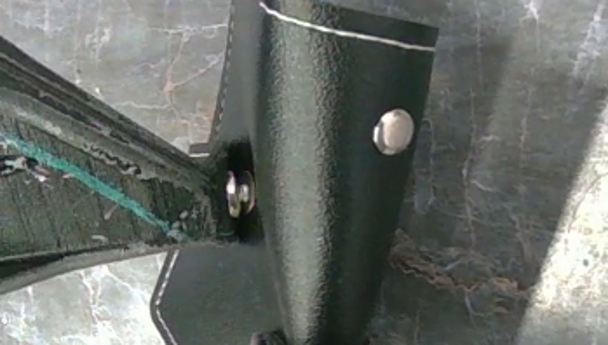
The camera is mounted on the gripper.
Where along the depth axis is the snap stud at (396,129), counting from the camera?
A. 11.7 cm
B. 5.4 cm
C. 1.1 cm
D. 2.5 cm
A

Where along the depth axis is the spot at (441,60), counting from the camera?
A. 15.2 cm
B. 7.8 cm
A

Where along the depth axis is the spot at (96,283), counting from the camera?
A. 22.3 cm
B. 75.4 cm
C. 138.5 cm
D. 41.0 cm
A

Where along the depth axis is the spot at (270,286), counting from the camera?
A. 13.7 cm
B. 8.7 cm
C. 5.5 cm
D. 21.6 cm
A

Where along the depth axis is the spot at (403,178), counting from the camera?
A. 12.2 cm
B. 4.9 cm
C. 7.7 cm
A

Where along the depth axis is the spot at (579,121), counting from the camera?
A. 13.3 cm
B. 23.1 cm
A

